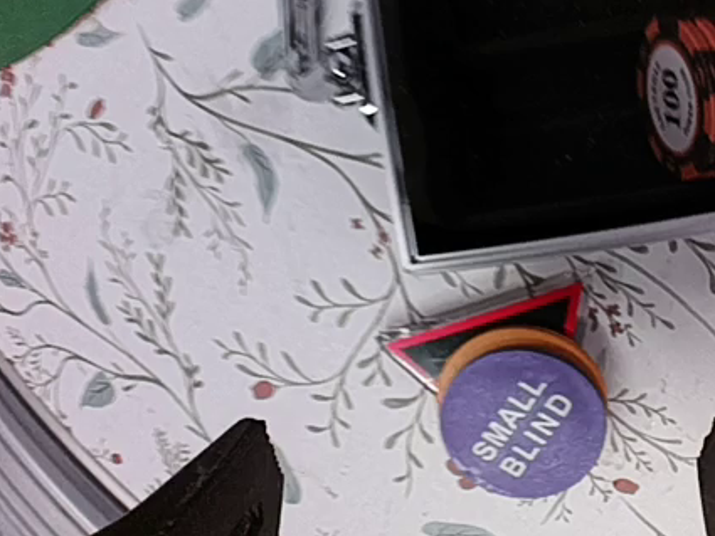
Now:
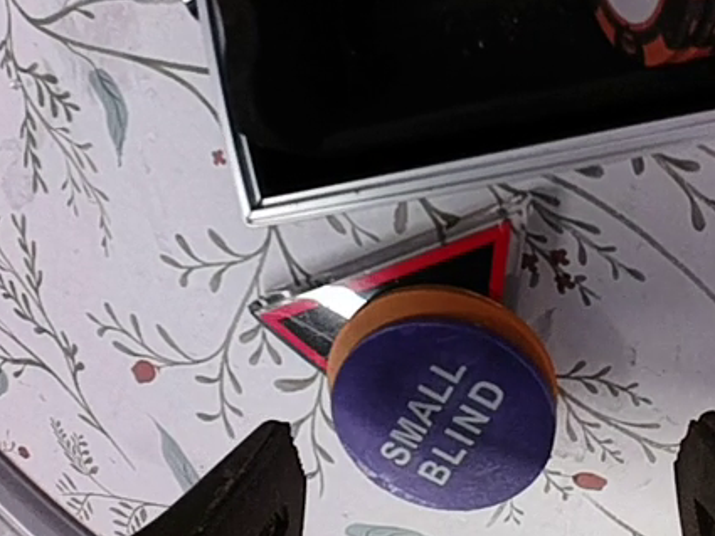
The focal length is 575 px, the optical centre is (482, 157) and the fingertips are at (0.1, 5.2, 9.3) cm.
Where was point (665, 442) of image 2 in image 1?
[685, 456]
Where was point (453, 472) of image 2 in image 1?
[527, 466]
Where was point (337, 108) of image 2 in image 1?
[468, 196]
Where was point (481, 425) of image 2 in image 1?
[553, 428]
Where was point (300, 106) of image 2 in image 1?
[449, 195]
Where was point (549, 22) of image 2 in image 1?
[616, 143]
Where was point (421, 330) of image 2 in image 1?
[514, 356]
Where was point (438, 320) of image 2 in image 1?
[527, 349]
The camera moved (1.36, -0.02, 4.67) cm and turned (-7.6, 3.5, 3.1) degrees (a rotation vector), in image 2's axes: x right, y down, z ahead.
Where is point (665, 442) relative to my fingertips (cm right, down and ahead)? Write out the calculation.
In image 1: (685, 456)
Lens distortion: too large to triangulate
Estimated depth ≈ 11.9 cm
Right of the camera ≈ 4.3 cm
Down from the camera ≈ 6.7 cm
Offset = (right, down, depth) - fingertips = (4.3, 6.7, 11.9) - (0.1, 5.2, 9.3) = (4.2, 1.5, 2.6) cm
Would the fingertips close on that exact spot? no
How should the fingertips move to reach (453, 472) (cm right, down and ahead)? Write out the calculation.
In image 1: (527, 466)
Lens distortion: noticeable, but triangulation still works here
Without the rotation = (527, 466) rotated by (7.6, -3.5, -3.1) degrees = (504, 371)
Shift in y = 371 - 472 = -101 px
Pixels from centre = 371 - 157 = 214 px
Depth = (focal length * move down - pixels from centre * move ahead) / shift = (575 * (-0.02) - 214 * 4.67) / (-101) = (-11.5 - 999.38) / (-101) = -1010.88 / (-101) = 10.0 cm
Right of the camera ≈ -0.6 cm
Down from the camera ≈ 6.1 cm
Offset = (right, down, depth) - fingertips = (-0.6, 6.1, 10.0) - (0.1, 5.2, 9.3) = (-0.7, 0.9, 0.7) cm
Would the fingertips close on that exact spot? maybe
